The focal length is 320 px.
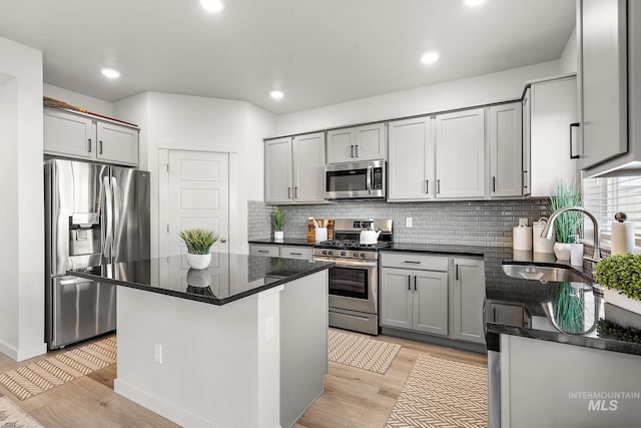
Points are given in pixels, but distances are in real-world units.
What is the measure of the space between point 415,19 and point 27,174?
3.58 metres

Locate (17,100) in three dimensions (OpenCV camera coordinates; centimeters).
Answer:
(-266, -99, 285)

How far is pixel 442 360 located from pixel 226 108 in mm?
3833

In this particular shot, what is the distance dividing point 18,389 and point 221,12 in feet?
10.4

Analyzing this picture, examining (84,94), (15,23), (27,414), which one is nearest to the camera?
(27,414)

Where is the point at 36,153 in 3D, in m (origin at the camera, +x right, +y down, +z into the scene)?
(-2.60, -0.55, 2.96)

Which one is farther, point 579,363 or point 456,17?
point 456,17

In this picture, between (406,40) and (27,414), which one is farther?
(406,40)

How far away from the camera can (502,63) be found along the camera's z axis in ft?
10.7

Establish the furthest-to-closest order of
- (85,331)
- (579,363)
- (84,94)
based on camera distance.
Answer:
(84,94) → (85,331) → (579,363)

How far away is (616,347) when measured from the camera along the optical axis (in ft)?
2.87

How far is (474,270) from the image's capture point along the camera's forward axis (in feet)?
9.93

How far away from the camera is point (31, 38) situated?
279 centimetres

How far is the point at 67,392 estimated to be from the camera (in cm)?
235

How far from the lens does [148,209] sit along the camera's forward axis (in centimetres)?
382

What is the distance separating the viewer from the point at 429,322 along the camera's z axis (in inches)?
127

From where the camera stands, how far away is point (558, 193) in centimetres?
265

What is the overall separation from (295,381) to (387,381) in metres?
0.88

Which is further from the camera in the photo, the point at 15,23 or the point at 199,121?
the point at 199,121

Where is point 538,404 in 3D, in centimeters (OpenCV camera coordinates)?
(67, 59, 100)

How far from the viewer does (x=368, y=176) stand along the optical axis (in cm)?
383

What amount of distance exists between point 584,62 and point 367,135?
264 centimetres

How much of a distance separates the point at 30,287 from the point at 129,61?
231 cm
